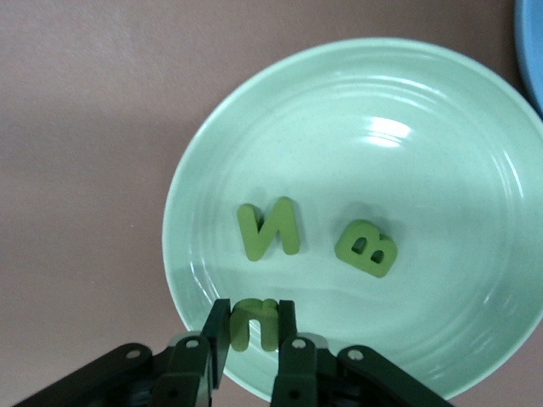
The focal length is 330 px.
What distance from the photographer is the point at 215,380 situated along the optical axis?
127 millimetres

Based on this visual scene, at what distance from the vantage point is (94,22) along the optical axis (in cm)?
16.5

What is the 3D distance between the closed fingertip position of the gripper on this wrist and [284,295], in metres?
0.035

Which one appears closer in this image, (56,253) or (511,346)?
(511,346)

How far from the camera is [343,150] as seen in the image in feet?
0.564

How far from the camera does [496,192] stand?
0.171 meters

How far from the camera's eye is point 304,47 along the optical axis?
0.165 m

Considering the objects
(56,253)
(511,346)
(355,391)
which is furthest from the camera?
(56,253)

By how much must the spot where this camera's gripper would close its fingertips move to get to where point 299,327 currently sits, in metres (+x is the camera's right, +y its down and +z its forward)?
(0.025, 0.011, 0.034)

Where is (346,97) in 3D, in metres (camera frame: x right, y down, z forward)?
(0.036, -0.054, 0.163)

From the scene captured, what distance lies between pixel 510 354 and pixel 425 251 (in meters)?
0.067

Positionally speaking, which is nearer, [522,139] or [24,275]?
[522,139]

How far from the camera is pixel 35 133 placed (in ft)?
0.586

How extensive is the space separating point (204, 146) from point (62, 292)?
0.450 ft

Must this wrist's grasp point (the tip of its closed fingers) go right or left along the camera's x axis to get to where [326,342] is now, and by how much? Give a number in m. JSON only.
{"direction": "right", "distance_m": 0.031}

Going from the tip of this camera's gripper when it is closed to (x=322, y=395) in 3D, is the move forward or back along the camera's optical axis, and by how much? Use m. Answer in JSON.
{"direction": "back", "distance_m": 0.057}

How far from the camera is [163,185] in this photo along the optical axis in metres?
0.184

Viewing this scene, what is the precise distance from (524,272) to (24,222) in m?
0.281

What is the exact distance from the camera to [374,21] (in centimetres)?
16.2

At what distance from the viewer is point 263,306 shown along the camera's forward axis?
5.94 inches

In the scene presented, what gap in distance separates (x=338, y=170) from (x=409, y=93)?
0.165ft

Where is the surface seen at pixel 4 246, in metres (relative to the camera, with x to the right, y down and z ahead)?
(-0.161, 0.024, 0.195)

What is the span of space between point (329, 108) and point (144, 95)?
97 millimetres

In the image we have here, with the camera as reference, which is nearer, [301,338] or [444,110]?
[301,338]

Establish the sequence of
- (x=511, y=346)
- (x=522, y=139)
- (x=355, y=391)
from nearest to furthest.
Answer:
(x=355, y=391) → (x=522, y=139) → (x=511, y=346)

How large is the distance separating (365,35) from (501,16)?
6.6 cm

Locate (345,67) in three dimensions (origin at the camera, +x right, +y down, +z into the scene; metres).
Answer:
(0.032, -0.063, 0.148)
